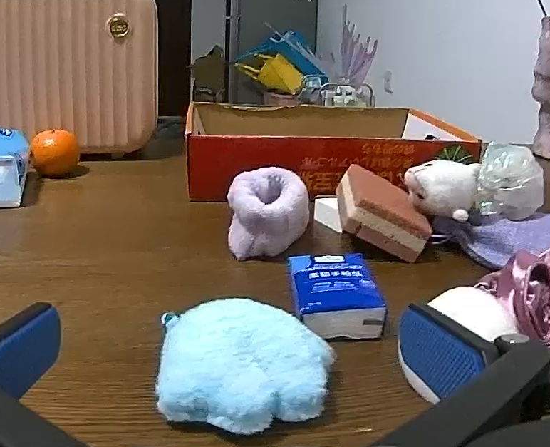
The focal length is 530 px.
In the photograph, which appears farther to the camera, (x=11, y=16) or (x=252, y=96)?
(x=252, y=96)

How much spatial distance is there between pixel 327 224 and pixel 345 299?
0.187 metres

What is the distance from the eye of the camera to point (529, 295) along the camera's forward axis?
284 mm

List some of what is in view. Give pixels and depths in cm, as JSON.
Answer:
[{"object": "fluffy blue plush pouch", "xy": [246, 368], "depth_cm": 24.4}]

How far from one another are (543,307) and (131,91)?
546mm

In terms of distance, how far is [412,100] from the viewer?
1941 mm

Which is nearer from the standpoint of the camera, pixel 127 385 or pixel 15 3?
pixel 127 385

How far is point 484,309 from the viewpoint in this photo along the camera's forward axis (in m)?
0.249

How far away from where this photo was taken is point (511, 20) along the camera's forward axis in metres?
1.257

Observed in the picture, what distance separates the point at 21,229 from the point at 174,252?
0.151 metres

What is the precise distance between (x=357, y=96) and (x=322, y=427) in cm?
214.5

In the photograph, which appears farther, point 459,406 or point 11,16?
point 11,16

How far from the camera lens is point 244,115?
74.5cm

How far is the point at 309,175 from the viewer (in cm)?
55.2

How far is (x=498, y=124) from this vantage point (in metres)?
1.381

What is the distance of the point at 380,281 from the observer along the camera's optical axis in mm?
402

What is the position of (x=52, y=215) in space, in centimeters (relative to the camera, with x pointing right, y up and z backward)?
(-21.7, 0.5, -49.1)

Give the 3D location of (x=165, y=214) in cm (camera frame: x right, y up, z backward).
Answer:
(-10.6, 0.8, -51.3)
